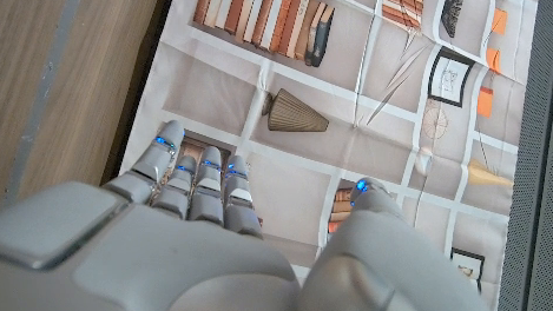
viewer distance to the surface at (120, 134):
422 millimeters
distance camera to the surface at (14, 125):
195 millimeters
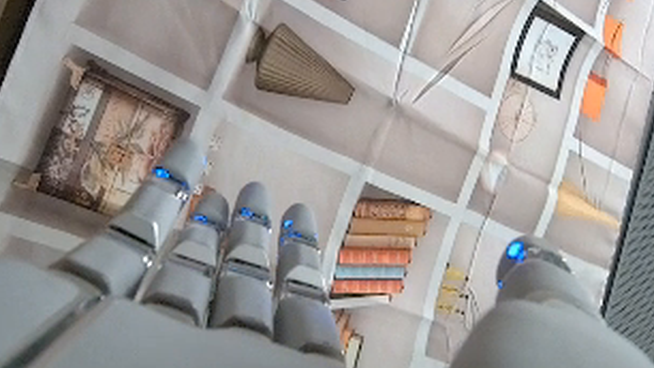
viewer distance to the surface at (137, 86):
526 millimeters
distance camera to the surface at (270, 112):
576 millimeters
